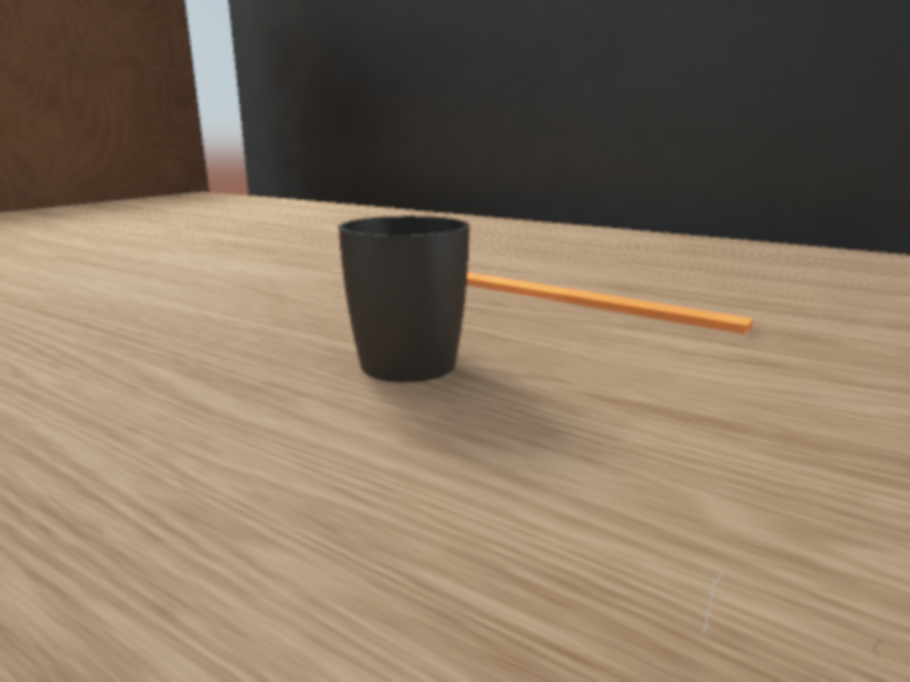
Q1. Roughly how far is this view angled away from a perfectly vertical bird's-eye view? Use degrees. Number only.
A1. 71

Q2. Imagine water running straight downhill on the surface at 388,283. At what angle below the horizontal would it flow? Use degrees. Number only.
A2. 86

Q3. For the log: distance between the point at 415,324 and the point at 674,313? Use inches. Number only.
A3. 6

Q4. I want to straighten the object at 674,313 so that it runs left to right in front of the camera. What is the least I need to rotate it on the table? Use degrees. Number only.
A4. 36

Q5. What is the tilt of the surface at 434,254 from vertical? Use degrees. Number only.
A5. 2

